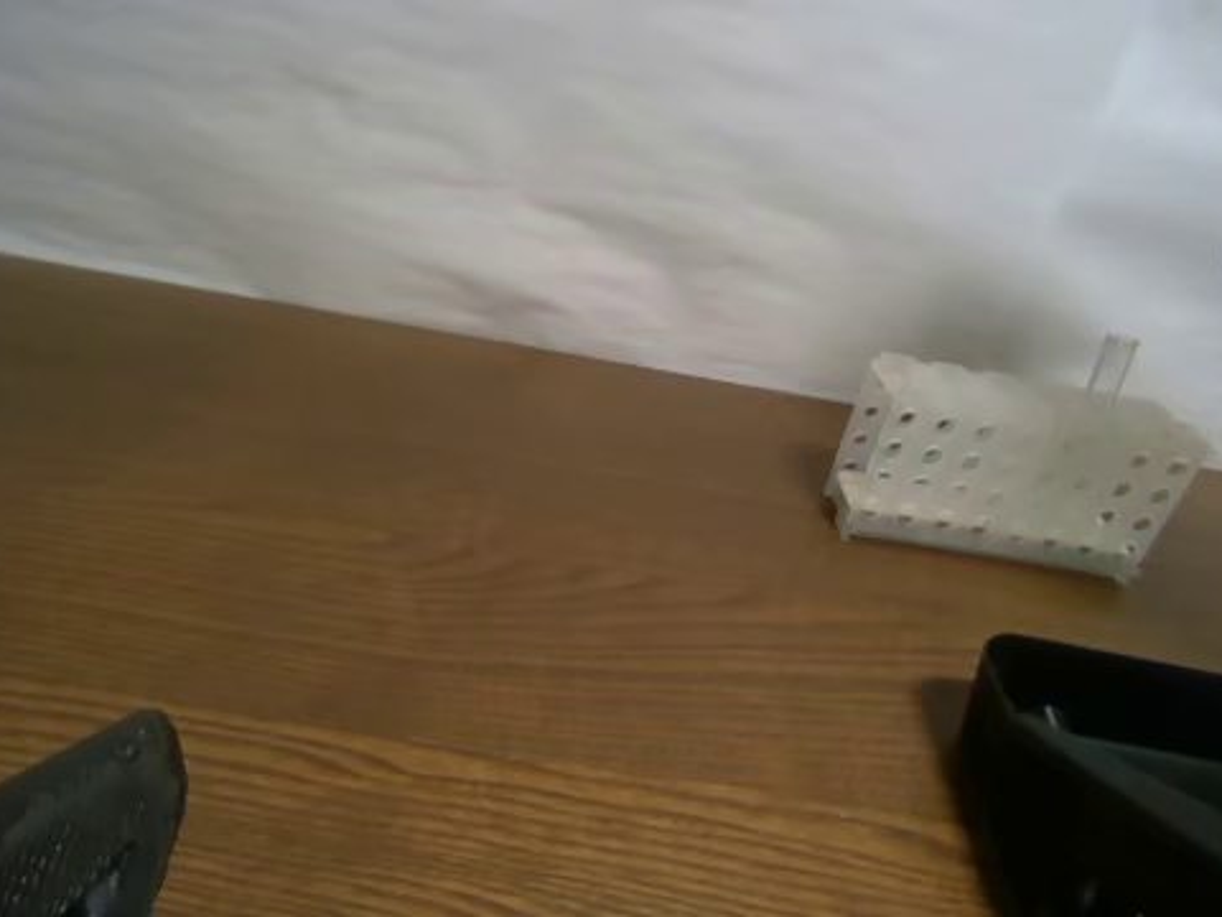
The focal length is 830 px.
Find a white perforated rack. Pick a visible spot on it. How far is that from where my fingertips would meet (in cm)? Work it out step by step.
Where the fingertips would meet: pixel (580, 766), depth: about 9.6 cm
White perforated rack: pixel (1011, 469), depth: about 46.0 cm
Forward = object depth - fingertip depth = 46.0 - 9.6 = 36.4 cm
Right of the fingertips: about 24.3 cm
Down from the fingertips: about -3.1 cm
Total distance = sqrt(forward^2 + right^2 + down^2) = sqrt(36.4^2 + 24.3^2 + (-3.1)^2) = 43.9 cm
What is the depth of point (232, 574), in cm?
37.0
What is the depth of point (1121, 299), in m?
0.59
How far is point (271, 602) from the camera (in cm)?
35.9
